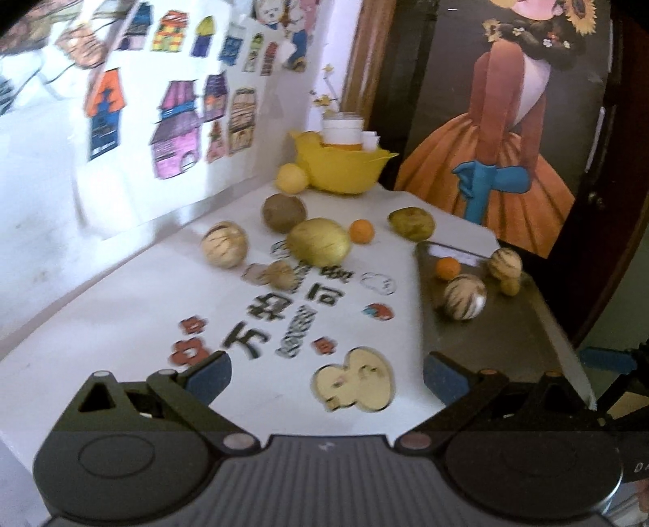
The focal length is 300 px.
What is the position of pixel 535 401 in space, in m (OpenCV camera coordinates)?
(0.058, 0.033, 0.064)

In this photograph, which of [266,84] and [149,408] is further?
[266,84]

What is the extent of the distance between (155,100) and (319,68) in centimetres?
47.6

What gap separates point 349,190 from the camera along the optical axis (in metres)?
0.564

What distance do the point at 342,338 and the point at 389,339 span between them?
0.044 meters

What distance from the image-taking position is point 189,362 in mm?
196

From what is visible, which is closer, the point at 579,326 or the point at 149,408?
the point at 149,408

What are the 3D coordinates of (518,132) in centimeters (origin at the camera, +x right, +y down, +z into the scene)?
(57.3, -44.4, 68.4)

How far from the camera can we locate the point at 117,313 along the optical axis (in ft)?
0.686

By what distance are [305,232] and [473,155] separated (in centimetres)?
72.3

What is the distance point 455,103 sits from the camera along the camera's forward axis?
2.322 ft

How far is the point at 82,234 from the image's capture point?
0.203 m

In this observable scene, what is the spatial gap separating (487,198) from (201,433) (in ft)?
3.184

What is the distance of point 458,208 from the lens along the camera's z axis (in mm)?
866

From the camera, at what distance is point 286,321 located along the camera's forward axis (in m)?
0.256

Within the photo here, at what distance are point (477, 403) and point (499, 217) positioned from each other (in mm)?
946

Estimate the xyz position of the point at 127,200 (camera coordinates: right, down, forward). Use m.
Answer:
(-0.189, -0.077, 0.234)

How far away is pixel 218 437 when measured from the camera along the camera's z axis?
0.060 meters

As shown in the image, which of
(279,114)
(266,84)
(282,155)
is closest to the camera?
(266,84)

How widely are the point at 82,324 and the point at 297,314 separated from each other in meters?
0.193

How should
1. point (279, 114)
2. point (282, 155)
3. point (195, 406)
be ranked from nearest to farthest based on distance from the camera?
point (195, 406) < point (279, 114) < point (282, 155)

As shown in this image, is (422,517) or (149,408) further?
(149,408)

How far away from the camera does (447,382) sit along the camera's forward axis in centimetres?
11.1
